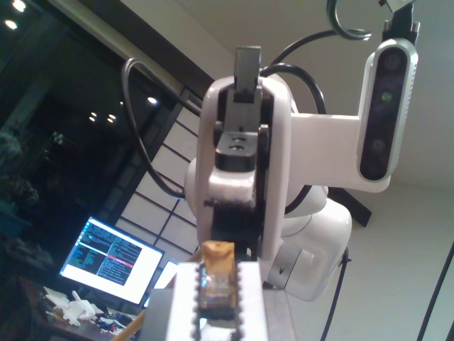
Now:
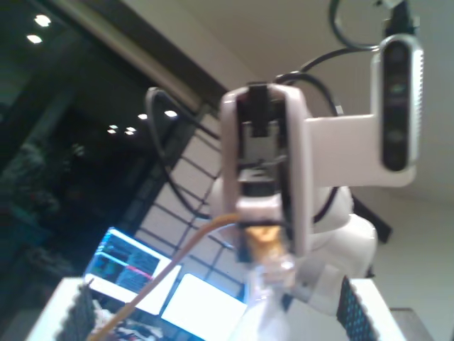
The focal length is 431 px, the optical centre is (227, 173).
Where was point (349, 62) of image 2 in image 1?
[330, 50]
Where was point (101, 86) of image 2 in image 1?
[79, 73]
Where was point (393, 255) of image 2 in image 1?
[373, 241]
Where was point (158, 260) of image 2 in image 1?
[140, 249]
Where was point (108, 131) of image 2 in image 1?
[90, 118]
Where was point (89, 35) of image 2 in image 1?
[66, 21]
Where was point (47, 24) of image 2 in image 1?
[22, 9]
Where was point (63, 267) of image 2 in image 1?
[42, 258]
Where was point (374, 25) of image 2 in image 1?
[354, 13]
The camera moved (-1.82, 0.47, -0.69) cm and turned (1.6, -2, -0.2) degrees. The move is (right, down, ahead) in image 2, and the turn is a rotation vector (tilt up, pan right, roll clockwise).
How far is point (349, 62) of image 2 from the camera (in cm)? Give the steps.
Match in image 1: (330, 50)
Lens distortion: small
With the camera's turn undone = (330, 50) rotated by (-1.6, 2, 0.2) degrees = (346, 62)
Shift in x = 346 − 349 = -3 px, too small to triangulate
Depth ≈ 254.3 cm
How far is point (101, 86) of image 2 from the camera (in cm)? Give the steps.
Match in image 1: (79, 73)
Lens distortion: small
With the camera's turn undone = (79, 73) rotated by (-1.6, 2, 0.2) degrees = (97, 86)
Shift in x = 97 − 101 = -4 px, too small to triangulate
Depth ≈ 310.6 cm
